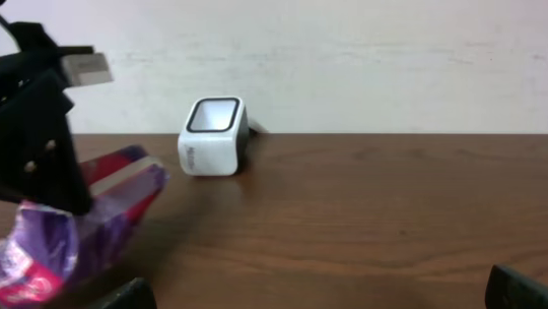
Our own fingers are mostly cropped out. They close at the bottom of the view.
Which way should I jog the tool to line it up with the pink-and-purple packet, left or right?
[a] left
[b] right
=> [a]
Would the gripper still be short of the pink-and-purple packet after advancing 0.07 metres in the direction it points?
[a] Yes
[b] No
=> [a]
